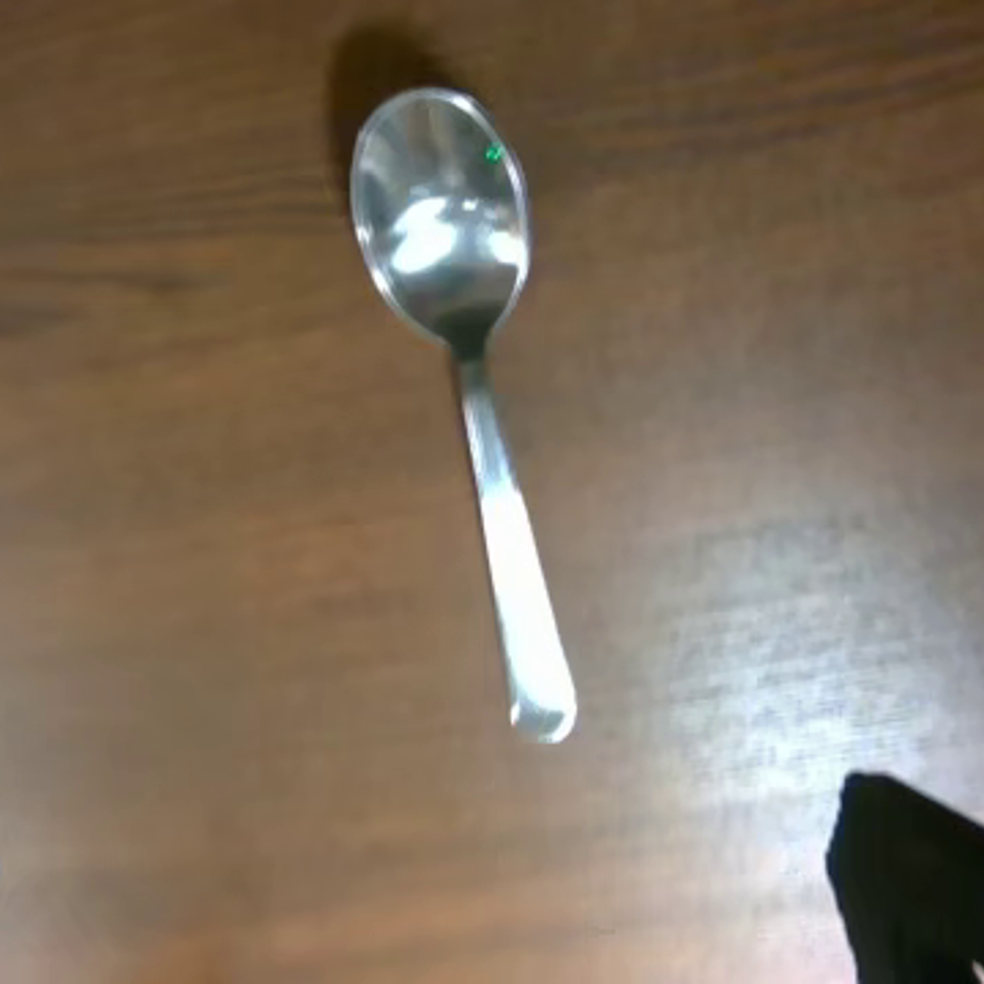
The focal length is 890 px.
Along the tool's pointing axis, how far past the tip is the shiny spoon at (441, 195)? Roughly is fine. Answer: 0.16 m
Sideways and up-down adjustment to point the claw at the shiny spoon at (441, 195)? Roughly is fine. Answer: right by 0.01 m and up by 0.05 m
